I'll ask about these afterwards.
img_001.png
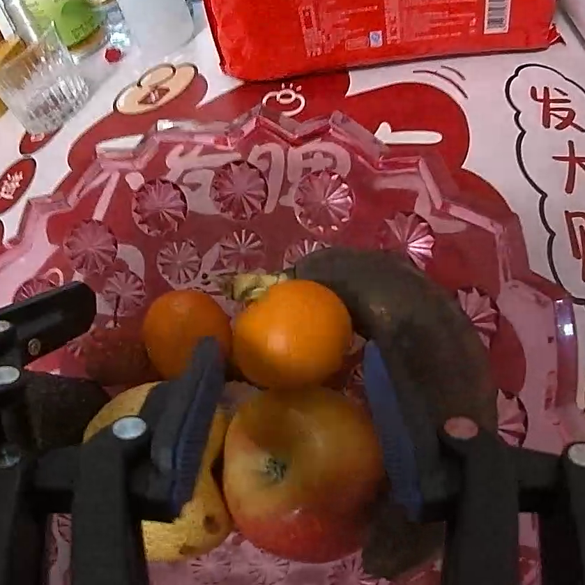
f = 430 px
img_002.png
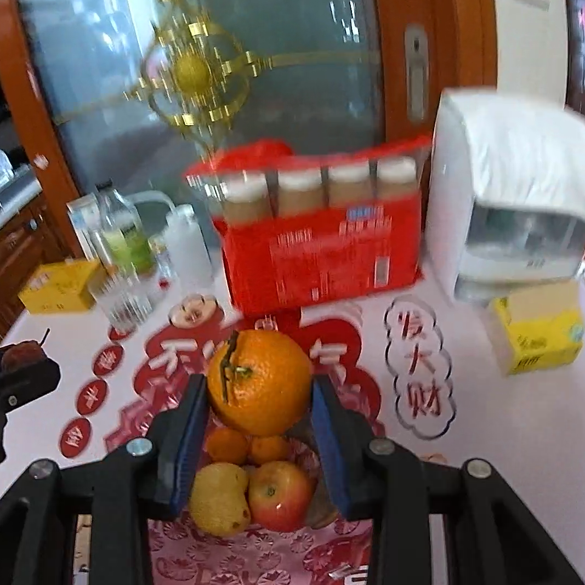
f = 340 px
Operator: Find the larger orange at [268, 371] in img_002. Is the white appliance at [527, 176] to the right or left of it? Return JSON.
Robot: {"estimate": "right"}
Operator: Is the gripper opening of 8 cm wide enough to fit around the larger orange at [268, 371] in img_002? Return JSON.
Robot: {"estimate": true}
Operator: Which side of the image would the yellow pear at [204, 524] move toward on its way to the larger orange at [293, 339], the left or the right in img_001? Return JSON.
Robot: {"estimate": "right"}
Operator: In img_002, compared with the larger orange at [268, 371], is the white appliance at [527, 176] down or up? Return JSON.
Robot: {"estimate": "up"}
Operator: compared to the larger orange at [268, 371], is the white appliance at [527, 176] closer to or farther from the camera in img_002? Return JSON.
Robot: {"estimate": "farther"}
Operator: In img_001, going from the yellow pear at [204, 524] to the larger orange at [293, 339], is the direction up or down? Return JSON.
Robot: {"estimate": "up"}
